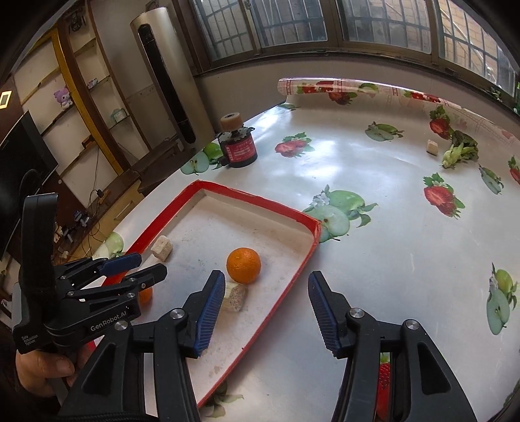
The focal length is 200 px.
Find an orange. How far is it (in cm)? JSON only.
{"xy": [242, 264], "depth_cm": 18.2}
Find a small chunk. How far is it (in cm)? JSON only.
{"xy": [161, 248], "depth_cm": 23.1}
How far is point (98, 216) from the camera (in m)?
1.246
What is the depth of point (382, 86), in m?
0.292
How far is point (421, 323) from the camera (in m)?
0.126
